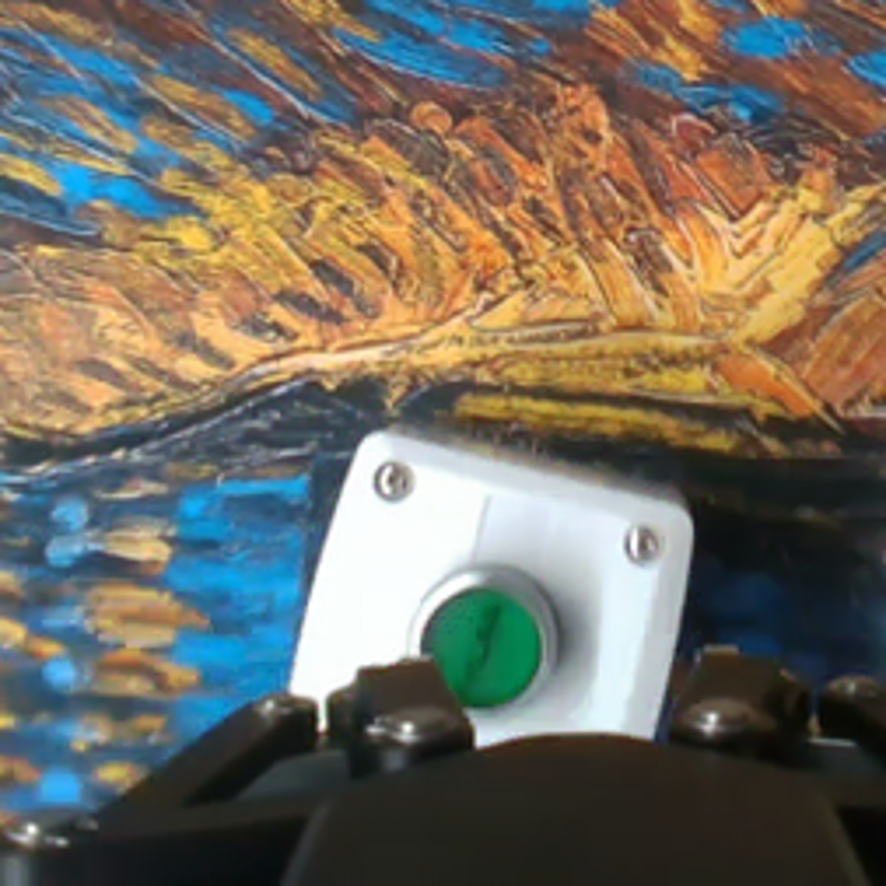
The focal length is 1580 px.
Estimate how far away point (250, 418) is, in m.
0.40
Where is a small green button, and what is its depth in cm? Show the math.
Location: (485, 635)
Opposite edges: (452, 597), (523, 692)
Apparent size = sqrt((523 - 452)**2 + (692 - 597)**2) = 119 px
Actual size ~ 2.3 cm
Distance from the camera = focal length * actual size / apparent size = 1580 * 2.3 / 119 = 30.5 cm
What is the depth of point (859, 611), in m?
0.39
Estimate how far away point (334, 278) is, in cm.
39.6
